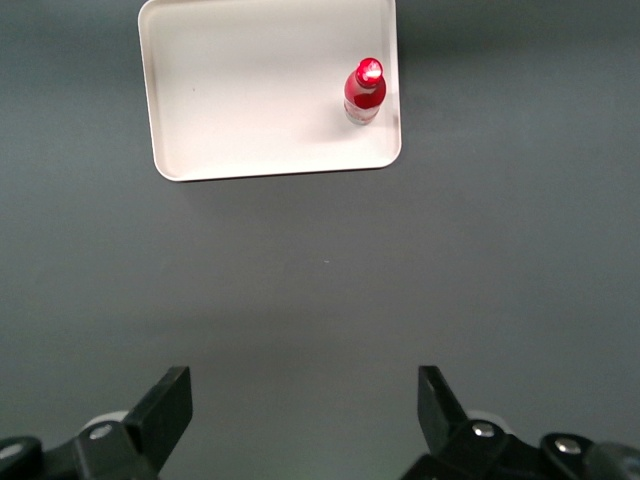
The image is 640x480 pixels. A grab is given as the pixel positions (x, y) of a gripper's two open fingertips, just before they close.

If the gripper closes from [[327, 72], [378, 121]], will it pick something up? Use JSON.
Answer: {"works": false, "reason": "slips"}

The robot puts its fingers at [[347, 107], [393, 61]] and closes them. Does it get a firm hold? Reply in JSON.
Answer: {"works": true}

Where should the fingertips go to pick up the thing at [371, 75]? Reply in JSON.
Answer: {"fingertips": [[342, 78], [390, 94]]}

